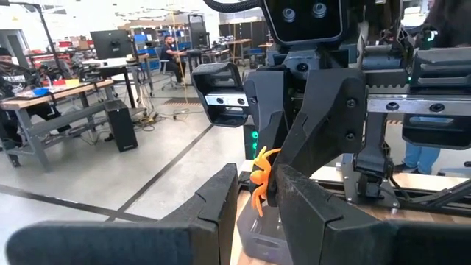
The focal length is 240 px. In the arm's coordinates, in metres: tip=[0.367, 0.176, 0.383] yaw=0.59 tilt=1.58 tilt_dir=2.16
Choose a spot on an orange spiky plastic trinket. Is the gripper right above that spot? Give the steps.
Orange spiky plastic trinket: pixel (259, 179)
Where the gripper would land: (260, 198)
Gap right in the image ≈ 0.000 m
Gap up in the image ≈ 0.007 m
Image right, in the arm's axes = (cos(yaw), sin(yaw)) = (cos(0.59), sin(0.59)) = (0.831, 0.556)
Image up, in the arm's axes = (-sin(yaw), cos(yaw)) = (-0.556, 0.831)
Move = gap right × image right + gap up × image up = 0.000 × (0.831, 0.556) + 0.007 × (-0.556, 0.831) = (-0.004, 0.006) m
Target = tip + move = (0.367, 0.176) + (-0.004, 0.006) = (0.363, 0.182) m
Distance to move = √((-0.004)² + 0.006²) = 0.007 m
Lined up (within 0.02 m)? 0.007 < 0.02, so yes
